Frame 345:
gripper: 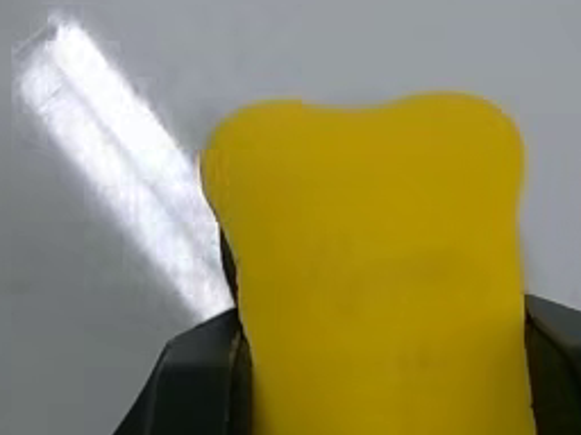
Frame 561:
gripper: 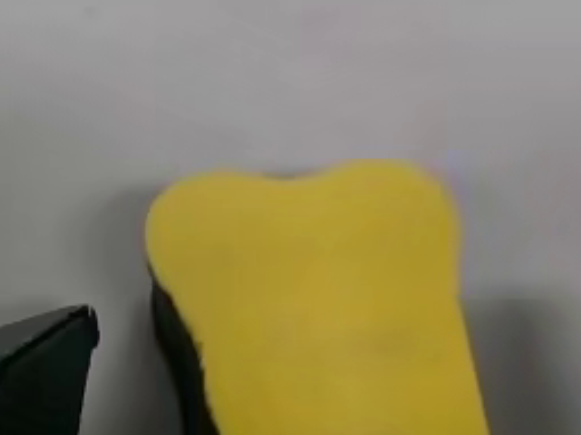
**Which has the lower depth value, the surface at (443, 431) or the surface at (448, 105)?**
The surface at (443, 431)

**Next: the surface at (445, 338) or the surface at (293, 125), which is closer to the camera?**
The surface at (445, 338)

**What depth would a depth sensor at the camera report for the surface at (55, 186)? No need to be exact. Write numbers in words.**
Thirteen centimetres

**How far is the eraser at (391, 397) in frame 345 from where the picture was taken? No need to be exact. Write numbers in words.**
Eight centimetres

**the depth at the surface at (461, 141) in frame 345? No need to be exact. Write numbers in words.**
Ten centimetres

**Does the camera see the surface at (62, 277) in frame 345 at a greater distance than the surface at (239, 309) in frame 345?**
Yep

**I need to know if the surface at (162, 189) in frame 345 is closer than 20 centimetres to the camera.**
Yep

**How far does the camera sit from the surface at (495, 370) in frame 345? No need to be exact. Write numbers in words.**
Nine centimetres

